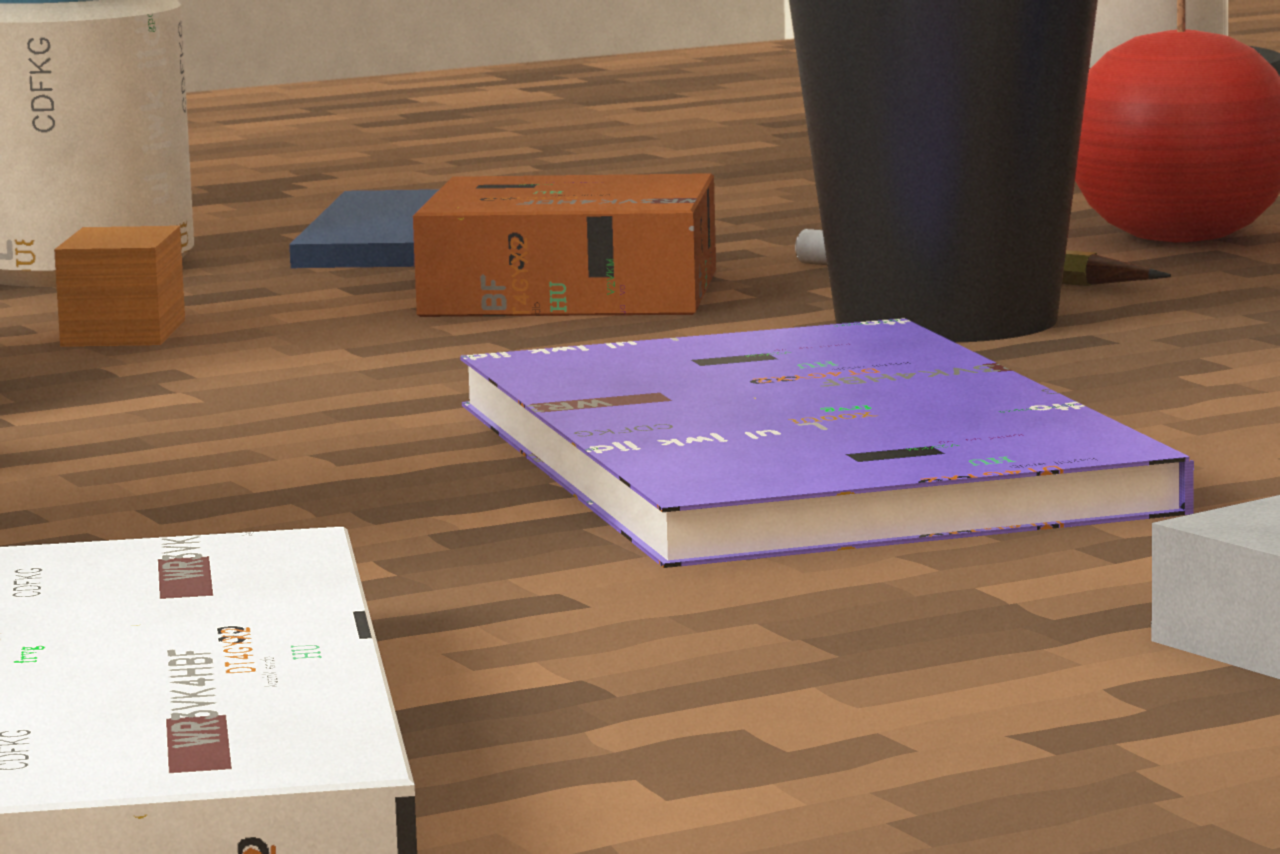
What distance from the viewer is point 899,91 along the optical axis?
95.7cm

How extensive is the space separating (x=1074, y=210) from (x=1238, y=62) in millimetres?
105

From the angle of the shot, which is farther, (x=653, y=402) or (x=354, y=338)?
(x=354, y=338)

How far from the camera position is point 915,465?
78.3cm

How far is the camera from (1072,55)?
96.7 centimetres

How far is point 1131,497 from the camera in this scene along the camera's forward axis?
0.784 meters

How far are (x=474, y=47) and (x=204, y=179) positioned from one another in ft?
14.830

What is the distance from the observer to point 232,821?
21.77 inches

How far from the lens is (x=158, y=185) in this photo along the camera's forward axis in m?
1.100

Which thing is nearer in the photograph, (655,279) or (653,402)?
(653,402)

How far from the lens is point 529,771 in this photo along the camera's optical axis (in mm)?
625

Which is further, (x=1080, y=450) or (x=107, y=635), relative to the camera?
(x=1080, y=450)

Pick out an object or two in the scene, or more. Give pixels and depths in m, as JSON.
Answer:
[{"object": "book", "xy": [816, 442], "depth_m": 0.807}]

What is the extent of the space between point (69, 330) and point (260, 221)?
0.685ft

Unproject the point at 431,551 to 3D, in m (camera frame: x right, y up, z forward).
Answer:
(-0.043, -0.026, 0.774)

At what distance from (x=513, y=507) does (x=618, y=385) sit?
72 millimetres

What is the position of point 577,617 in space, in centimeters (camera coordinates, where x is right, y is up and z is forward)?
(-1.2, -3.7, 72.0)

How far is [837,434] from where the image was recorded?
0.814m
